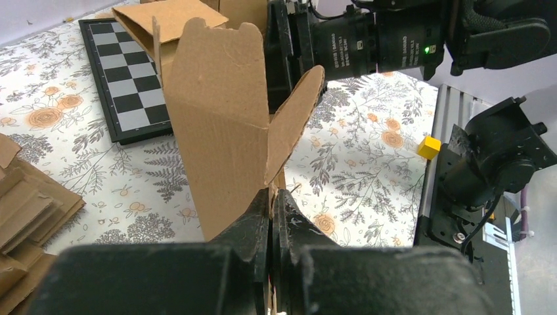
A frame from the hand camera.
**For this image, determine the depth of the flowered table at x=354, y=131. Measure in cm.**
48.1

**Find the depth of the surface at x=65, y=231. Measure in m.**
0.300

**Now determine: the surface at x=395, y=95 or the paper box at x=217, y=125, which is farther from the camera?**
surface at x=395, y=95

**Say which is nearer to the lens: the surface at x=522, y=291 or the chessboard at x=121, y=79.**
surface at x=522, y=291

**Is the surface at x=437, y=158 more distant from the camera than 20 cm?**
yes

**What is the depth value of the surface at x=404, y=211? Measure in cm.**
39.6

